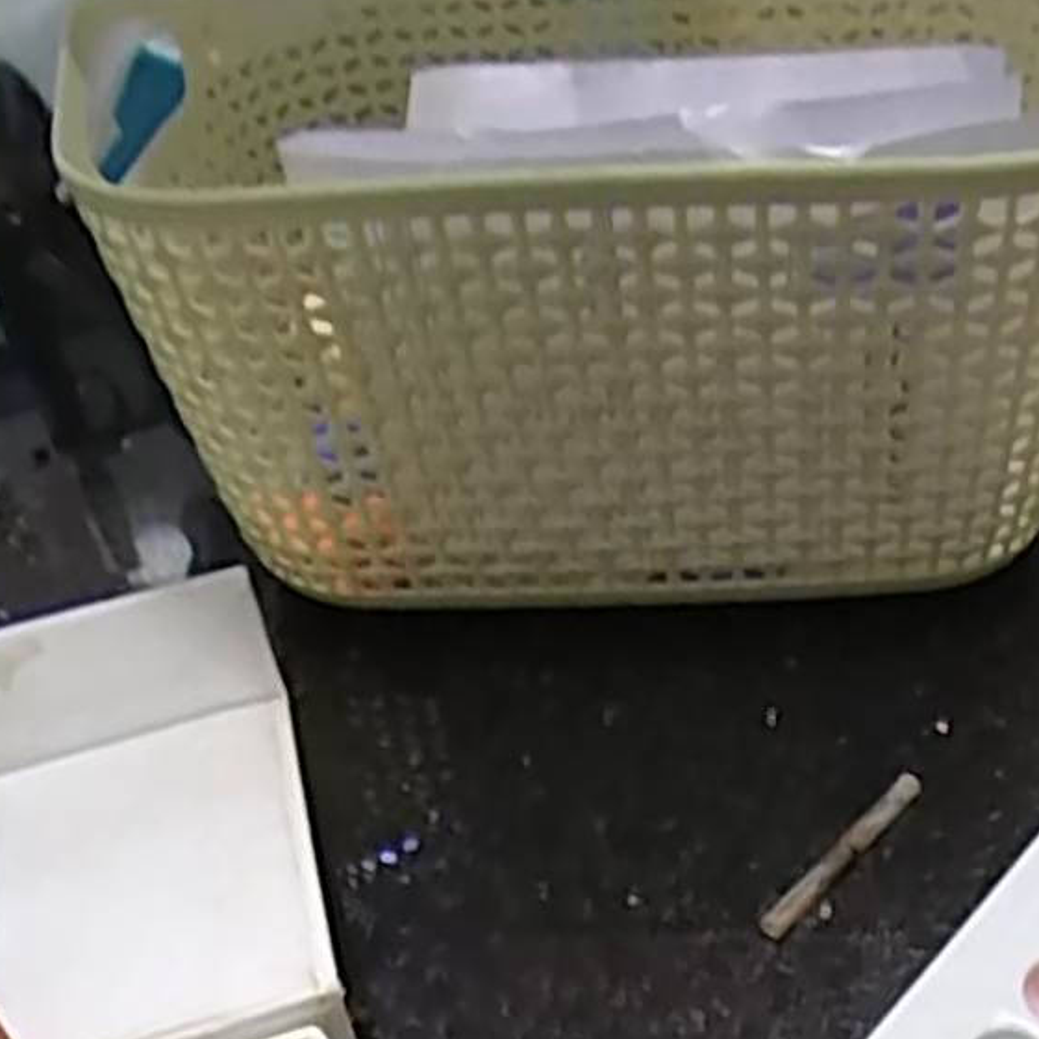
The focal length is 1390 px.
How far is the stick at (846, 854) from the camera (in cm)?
20.6
